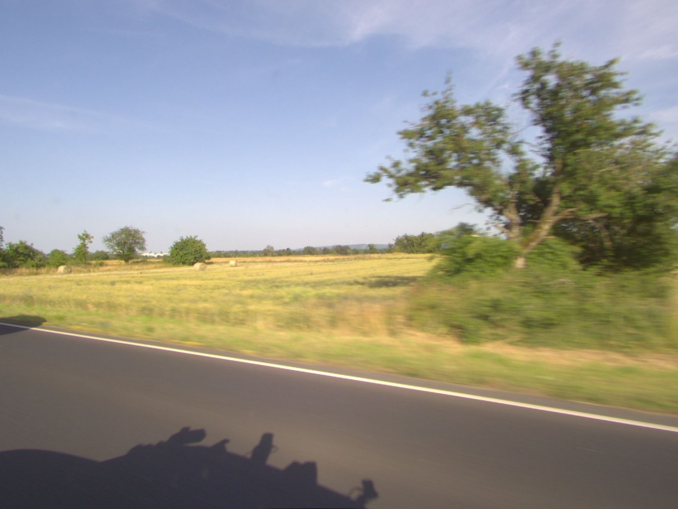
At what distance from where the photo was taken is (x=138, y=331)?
8.76m

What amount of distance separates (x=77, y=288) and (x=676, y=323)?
77.8 feet

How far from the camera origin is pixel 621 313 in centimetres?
884

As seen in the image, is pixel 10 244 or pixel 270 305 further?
pixel 10 244

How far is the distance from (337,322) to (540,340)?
4.76m

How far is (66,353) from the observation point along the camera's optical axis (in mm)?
6754

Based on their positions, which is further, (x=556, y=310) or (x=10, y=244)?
(x=10, y=244)

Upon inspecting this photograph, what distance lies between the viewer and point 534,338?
8.88 meters

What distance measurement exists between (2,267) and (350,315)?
74586 millimetres

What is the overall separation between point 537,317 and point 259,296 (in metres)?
12.0

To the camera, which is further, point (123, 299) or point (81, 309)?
point (123, 299)

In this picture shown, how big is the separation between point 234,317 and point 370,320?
4.54m

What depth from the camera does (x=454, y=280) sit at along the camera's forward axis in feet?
47.1

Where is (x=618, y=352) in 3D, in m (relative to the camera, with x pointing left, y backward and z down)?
(-5.21, -8.08, 1.75)

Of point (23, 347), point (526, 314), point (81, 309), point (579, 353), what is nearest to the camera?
point (23, 347)

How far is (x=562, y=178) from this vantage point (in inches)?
681

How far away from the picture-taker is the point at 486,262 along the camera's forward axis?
1563 centimetres

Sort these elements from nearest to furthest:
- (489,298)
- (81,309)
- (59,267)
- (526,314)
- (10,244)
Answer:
1. (526,314)
2. (489,298)
3. (81,309)
4. (10,244)
5. (59,267)

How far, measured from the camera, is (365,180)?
16.7 m

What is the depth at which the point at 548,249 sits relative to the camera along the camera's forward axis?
1673cm

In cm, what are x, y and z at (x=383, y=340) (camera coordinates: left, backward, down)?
(-95, -906, 179)

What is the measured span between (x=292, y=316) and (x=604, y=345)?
7.23 m

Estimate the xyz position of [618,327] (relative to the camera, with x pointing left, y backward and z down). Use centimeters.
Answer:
(-540, -840, 137)
